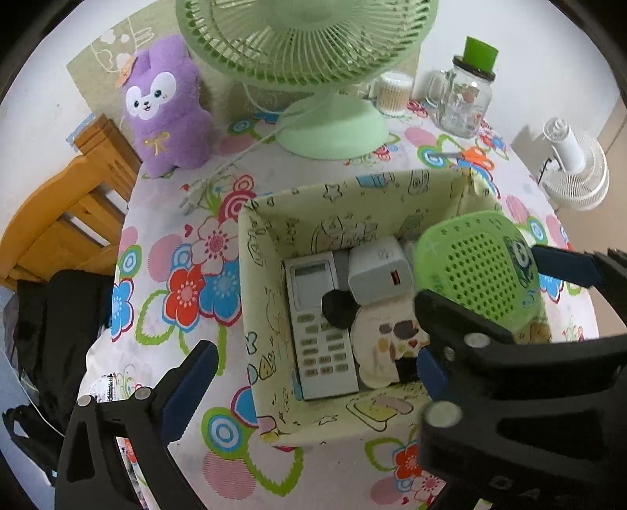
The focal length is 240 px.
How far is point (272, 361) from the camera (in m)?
0.127
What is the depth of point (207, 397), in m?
0.194
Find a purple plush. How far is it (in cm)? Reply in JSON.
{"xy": [168, 121], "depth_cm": 23.0}
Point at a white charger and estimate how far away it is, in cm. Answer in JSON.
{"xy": [379, 271], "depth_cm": 16.8}
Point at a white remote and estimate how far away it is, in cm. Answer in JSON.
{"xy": [325, 360], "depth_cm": 17.7}
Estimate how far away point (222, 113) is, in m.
0.333
